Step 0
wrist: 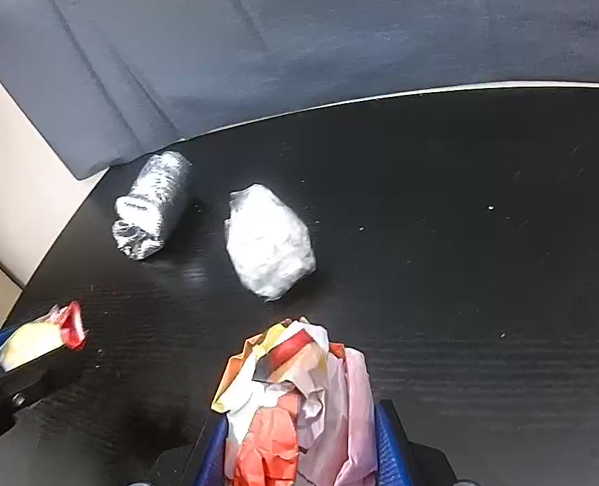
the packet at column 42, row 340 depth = 7.2 inches
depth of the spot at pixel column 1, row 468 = 9.1 inches
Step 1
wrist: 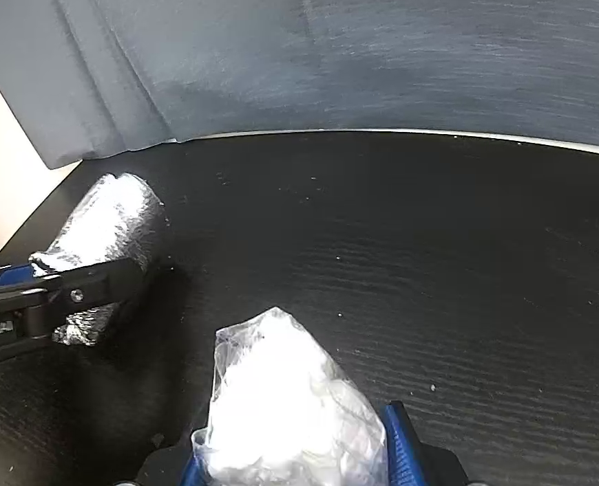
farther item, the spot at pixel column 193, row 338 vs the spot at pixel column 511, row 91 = The spot at pixel column 511, row 91
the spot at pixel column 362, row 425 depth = 3.5 inches
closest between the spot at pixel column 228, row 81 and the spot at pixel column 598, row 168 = The spot at pixel column 598, row 168
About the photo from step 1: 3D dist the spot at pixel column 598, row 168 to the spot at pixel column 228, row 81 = 10.0 inches
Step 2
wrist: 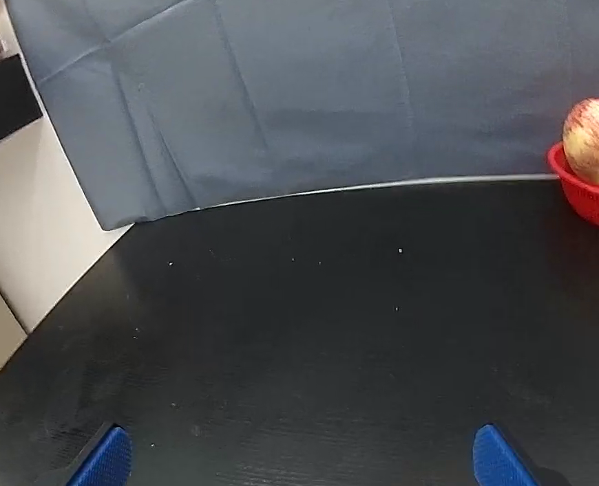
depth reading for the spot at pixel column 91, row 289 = 21.0 inches
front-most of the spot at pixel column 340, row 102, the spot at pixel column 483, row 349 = The spot at pixel column 483, row 349
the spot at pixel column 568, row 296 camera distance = 11.6 inches
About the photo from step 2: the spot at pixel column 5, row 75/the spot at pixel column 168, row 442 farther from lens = The spot at pixel column 5, row 75
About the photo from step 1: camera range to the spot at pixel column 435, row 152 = 9.9 inches
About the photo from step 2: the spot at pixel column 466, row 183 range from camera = 20.2 inches
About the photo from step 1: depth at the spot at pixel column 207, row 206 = 10.5 inches
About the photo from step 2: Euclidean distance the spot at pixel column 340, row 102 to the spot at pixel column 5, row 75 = 22.2 inches
